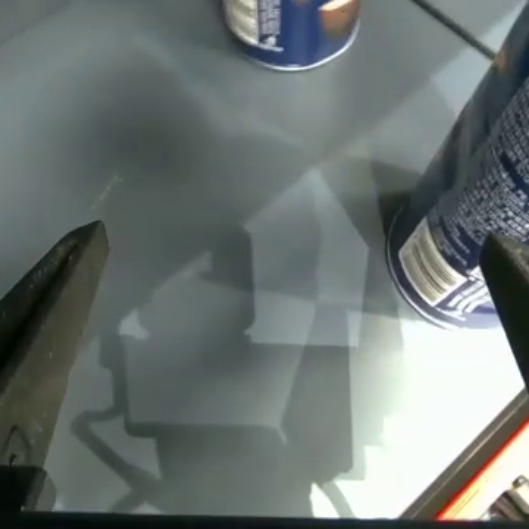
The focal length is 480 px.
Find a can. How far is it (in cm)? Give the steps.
Pixel: (293, 34)
Edges: (234, 35), (354, 35)
Apparent size = 354 - 234 = 120 px
Real size ≈ 5.8 cm
Distance from the camera = focal length × real size / apparent size = 480 × 5.8 / 120 = 23.2 cm
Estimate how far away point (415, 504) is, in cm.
18.4
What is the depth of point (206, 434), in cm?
18.5
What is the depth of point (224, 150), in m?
0.218
